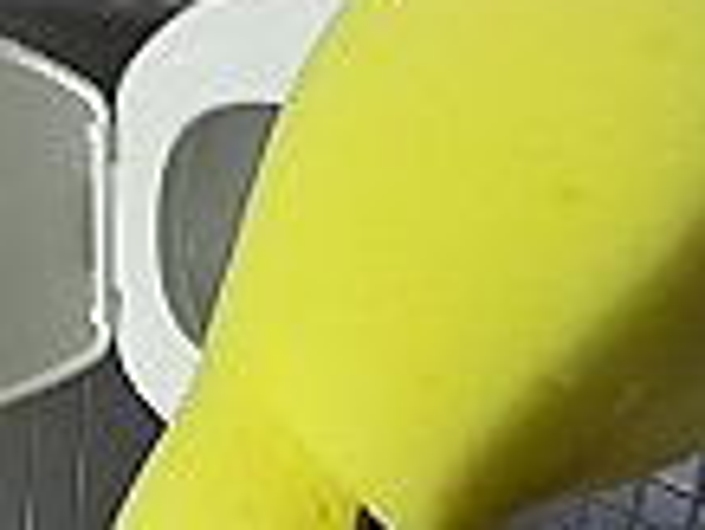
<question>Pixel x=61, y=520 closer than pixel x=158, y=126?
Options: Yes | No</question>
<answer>No</answer>
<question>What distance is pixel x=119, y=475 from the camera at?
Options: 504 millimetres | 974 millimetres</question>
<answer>974 millimetres</answer>
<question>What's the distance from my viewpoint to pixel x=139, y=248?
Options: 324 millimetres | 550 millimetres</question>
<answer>550 millimetres</answer>
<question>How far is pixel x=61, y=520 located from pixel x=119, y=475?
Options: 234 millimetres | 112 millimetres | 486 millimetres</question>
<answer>112 millimetres</answer>
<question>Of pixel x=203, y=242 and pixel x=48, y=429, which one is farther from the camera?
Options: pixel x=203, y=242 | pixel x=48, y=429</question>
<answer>pixel x=48, y=429</answer>
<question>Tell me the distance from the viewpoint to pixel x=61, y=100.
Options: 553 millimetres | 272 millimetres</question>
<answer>553 millimetres</answer>
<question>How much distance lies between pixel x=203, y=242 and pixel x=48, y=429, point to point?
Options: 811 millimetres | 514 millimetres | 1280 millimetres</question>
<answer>514 millimetres</answer>
